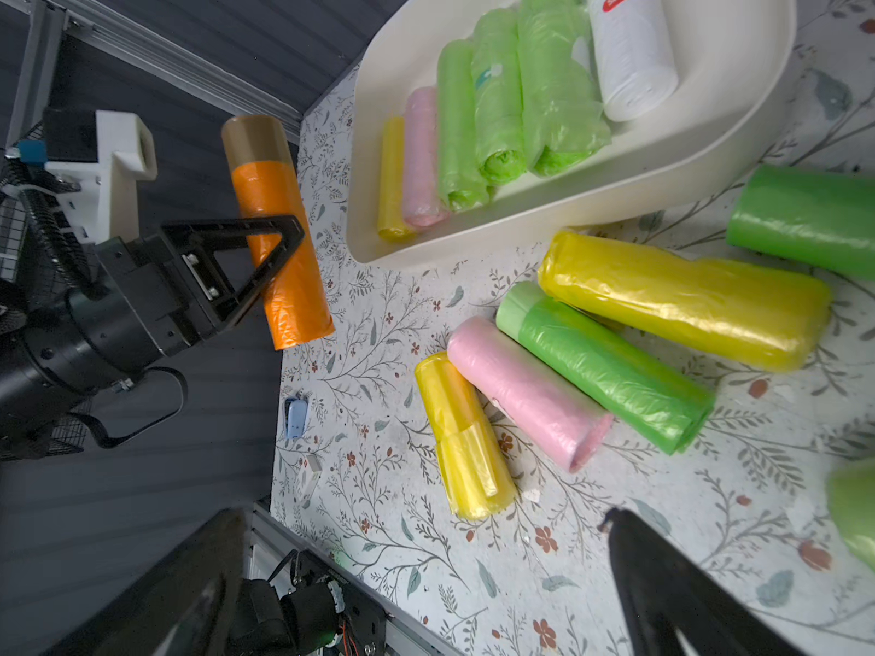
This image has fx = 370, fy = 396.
Would a rightward swipe starting at the pink roll located at 549,408, as seen by the camera, head toward the green roll located at 848,230?
Options: no | yes
-> yes
On a slide of this picture viewed from its printed side, which way from the pink roll located at 549,408 is the green roll located at 848,230, right or left?
Options: left | right
-> right
With one ping from a sonar on the camera, would it pick up the echo off the green roll located at 848,230 before the one off the pink roll located at 549,408?
Options: yes | no
-> yes
A robot ignoring depth compares the image sizes of the pink roll located at 549,408 and the green roll located at 848,230. Would it underestimate or overestimate the true size of the green roll located at 848,230 relative to the pink roll located at 549,408?
Options: underestimate | overestimate
-> overestimate
